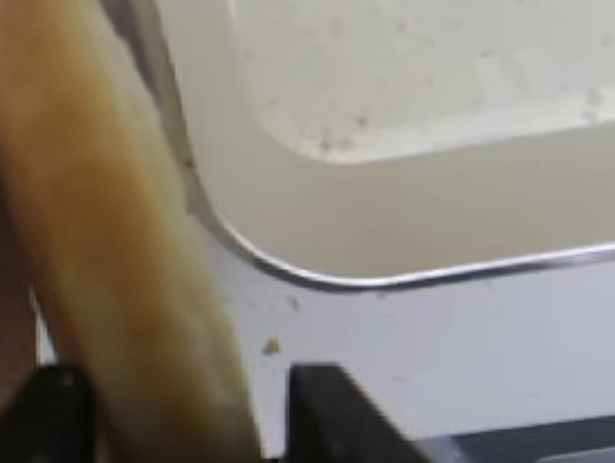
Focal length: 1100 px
Measure how far the tray at x=542, y=232 and point x=387, y=255 are from each other. -> Roughly 2.4 cm
Straight-line distance, point x=492, y=322 to point x=306, y=277? -> Roughly 5.6 cm
Find the real distance, not the image one, between point x=611, y=55 and point x=261, y=133. -> Roughly 5.8 cm
So is point x=93, y=115 further from the camera than 16 cm, would you say? (yes/no) -> No
Tell me if the tray at x=542, y=232 is nearer to the camera than 8.7 cm. (yes/no) -> No
